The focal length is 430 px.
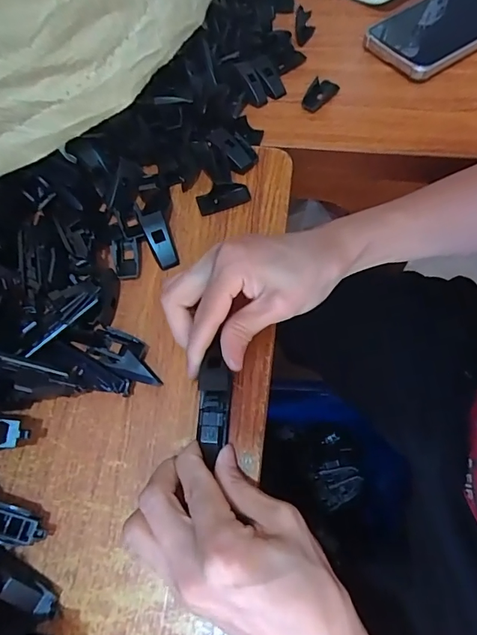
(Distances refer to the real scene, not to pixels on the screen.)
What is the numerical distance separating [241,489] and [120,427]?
90 millimetres

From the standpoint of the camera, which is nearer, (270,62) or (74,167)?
(74,167)

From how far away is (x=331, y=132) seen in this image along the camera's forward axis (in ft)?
1.243

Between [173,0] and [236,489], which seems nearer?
[236,489]

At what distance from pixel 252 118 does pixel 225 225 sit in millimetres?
121

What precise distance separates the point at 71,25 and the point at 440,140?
0.970 ft

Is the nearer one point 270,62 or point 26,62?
point 26,62

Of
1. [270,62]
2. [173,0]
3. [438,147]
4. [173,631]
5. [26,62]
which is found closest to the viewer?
[173,631]

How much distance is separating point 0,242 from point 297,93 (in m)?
0.289

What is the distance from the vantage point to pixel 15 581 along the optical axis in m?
0.225

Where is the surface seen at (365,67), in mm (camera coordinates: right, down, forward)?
(123, -243, 416)

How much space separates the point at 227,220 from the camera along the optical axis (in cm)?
33.9

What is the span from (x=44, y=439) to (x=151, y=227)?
0.162 metres

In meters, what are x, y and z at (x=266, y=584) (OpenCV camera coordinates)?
(0.012, 0.116, 0.187)

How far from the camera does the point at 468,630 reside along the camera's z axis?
32.1cm

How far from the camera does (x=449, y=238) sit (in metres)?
0.300

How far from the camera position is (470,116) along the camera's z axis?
381 millimetres

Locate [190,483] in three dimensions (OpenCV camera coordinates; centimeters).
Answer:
(-2.5, 8.7, 22.4)

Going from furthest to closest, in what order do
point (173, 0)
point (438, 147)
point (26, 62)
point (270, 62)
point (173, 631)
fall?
1. point (270, 62)
2. point (438, 147)
3. point (173, 0)
4. point (26, 62)
5. point (173, 631)

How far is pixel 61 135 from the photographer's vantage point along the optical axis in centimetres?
30.5

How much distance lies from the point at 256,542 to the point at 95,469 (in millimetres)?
118

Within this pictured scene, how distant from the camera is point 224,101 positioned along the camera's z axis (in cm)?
38.4

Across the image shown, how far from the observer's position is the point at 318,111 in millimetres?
390
